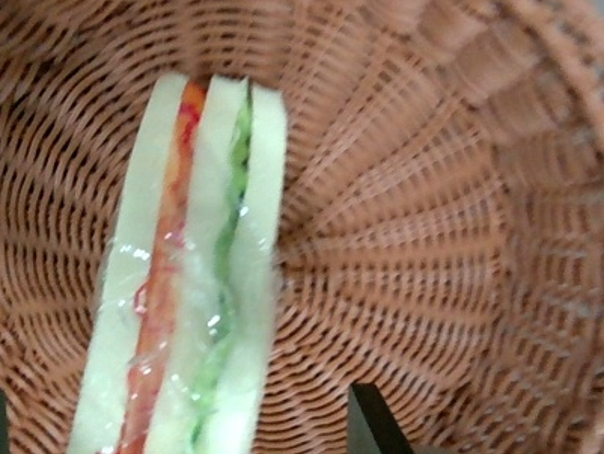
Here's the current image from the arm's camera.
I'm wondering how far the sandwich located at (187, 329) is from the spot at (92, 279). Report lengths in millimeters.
101 mm.
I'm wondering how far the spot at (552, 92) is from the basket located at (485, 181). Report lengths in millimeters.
50 mm.
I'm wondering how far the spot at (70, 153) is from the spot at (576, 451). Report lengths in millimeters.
218 mm.
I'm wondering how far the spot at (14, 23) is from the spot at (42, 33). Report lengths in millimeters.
13 mm.
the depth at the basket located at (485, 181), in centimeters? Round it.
23 cm.
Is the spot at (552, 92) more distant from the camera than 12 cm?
Yes.
